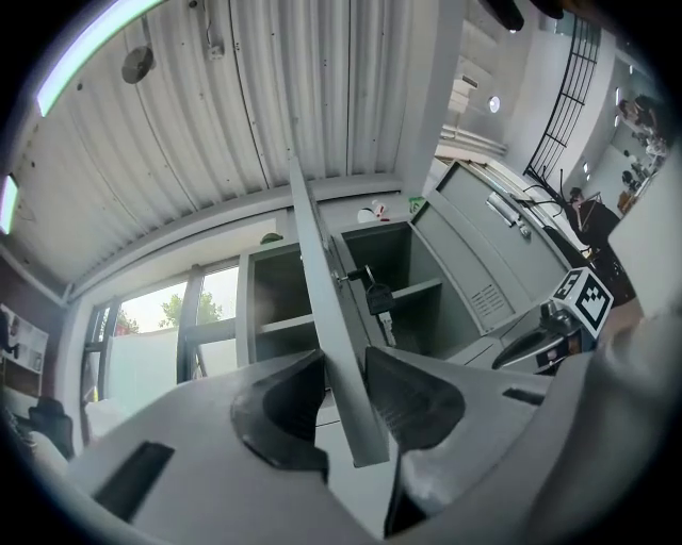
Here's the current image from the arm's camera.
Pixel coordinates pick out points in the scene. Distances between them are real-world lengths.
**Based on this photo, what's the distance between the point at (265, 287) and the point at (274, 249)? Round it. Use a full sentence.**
The segment joining the point at (265, 287) and the point at (274, 249) has a length of 0.16 metres.

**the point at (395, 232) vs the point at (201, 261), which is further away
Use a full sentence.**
Ranking the point at (395, 232) and the point at (201, 261) by depth, the farther comes out as the point at (201, 261).

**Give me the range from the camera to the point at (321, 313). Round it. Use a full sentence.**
The point at (321, 313) sits 0.11 metres from the camera.

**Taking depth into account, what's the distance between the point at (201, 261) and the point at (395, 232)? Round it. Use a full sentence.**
A straight line from the point at (201, 261) to the point at (395, 232) would be 1.72 metres long.

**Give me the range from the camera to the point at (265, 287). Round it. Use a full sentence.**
Measured from the camera, the point at (265, 287) is 0.53 metres away.

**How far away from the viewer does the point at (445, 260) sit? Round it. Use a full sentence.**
The point at (445, 260) has a depth from the camera of 0.43 metres.

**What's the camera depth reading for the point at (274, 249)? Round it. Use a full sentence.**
Looking through the camera, the point at (274, 249) is about 0.46 metres away.

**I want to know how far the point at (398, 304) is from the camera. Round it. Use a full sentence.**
The estimated depth of the point at (398, 304) from the camera is 0.51 metres.

